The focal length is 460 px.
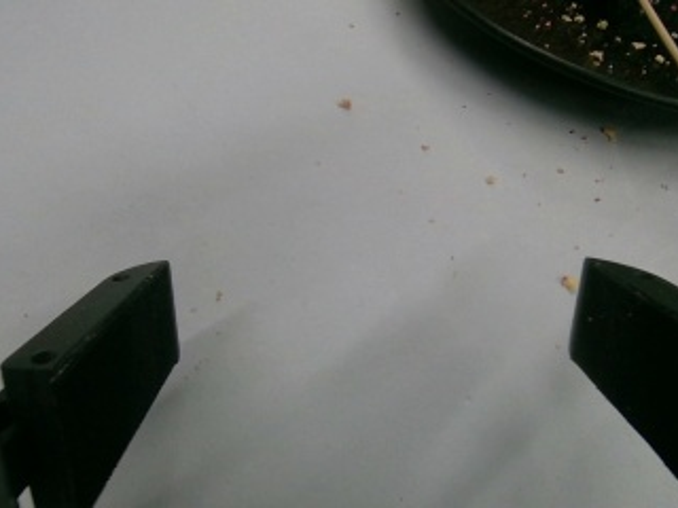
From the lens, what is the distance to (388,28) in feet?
0.62

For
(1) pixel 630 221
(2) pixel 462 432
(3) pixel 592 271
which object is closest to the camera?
(3) pixel 592 271

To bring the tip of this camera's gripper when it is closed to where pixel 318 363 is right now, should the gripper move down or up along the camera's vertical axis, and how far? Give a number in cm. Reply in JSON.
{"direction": "down", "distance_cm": 2.0}

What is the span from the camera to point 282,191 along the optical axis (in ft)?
0.46

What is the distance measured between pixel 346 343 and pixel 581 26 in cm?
16.6

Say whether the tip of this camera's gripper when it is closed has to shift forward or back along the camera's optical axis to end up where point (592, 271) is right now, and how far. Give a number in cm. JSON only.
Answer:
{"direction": "back", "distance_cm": 2.5}

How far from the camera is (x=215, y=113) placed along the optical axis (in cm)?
15.4

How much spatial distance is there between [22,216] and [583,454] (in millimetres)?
159

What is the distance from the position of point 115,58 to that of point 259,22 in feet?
0.19

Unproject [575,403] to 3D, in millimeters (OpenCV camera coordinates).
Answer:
(59, 37, 116)

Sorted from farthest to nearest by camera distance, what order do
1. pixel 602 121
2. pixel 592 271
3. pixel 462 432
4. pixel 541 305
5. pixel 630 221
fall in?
1. pixel 602 121
2. pixel 630 221
3. pixel 541 305
4. pixel 462 432
5. pixel 592 271

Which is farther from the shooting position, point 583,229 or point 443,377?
point 583,229

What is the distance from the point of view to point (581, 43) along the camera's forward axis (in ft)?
0.59

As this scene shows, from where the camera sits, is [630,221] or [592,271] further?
[630,221]

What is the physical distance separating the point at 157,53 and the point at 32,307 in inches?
4.06

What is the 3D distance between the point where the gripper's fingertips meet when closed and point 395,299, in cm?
1.6

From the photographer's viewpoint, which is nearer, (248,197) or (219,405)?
(219,405)

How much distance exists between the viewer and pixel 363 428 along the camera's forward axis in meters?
0.11

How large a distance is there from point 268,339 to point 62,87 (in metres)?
0.12

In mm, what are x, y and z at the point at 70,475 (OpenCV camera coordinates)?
(-36, 30, 60)

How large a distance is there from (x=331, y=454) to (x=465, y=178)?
0.311 ft

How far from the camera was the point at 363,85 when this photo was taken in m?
0.17

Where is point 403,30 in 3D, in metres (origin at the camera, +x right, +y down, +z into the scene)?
(0.027, -0.092, 0.190)

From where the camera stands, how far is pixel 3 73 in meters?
0.15

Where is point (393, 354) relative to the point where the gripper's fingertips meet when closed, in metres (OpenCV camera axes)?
(0.007, 0.018, 0.004)

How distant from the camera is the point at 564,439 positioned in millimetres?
111

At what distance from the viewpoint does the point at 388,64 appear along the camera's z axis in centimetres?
17.8
